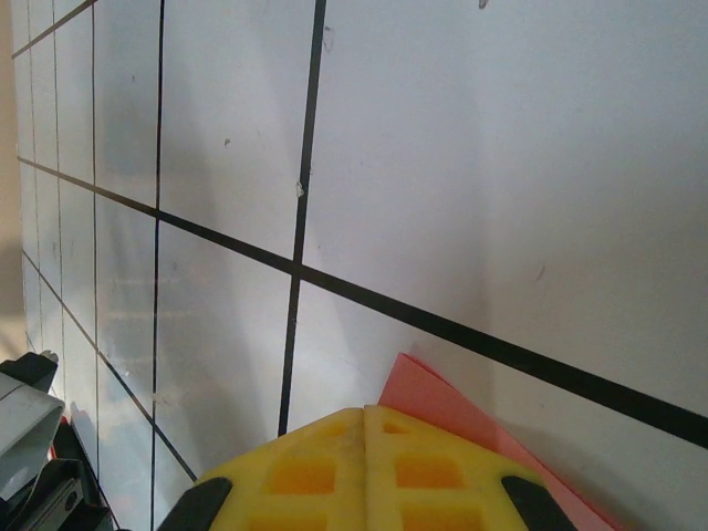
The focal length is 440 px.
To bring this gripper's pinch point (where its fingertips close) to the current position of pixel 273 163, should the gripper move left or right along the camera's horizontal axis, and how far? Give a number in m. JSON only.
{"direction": "left", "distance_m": 0.024}

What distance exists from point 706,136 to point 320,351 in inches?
3.39

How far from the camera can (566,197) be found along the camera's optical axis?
0.065 metres

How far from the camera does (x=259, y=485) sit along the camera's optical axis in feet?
0.206

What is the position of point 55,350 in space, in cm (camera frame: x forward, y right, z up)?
(37.9, -26.1, -7.0)

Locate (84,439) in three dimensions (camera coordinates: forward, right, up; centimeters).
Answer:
(31.9, -19.8, -12.5)

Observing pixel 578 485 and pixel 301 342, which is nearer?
pixel 578 485

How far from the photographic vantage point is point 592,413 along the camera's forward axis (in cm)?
6.5

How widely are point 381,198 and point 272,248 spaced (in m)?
0.043

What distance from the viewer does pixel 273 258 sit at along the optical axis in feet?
0.404

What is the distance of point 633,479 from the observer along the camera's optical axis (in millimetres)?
61

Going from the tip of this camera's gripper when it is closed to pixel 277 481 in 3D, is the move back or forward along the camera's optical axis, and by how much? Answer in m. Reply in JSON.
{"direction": "back", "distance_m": 0.023}

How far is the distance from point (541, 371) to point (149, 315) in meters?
0.180

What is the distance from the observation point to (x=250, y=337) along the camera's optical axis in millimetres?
135

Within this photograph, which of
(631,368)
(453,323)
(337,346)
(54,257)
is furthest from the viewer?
(54,257)

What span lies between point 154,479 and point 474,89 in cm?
22.5

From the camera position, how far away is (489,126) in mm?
74

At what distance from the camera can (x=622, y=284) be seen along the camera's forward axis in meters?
0.061

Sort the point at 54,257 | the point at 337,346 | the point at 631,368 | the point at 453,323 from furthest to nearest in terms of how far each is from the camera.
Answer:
the point at 54,257 > the point at 337,346 > the point at 453,323 > the point at 631,368

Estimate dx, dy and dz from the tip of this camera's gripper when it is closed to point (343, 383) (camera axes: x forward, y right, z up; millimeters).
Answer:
(12, -5, 7)

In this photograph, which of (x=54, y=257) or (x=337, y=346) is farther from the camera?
(x=54, y=257)

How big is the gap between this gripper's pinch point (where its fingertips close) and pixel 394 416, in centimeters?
1.2

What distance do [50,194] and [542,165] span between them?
39.7 cm

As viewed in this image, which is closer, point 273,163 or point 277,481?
point 277,481

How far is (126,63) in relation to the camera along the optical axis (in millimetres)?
201

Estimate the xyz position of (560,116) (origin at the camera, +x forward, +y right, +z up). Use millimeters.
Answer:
(65, 31, 23)
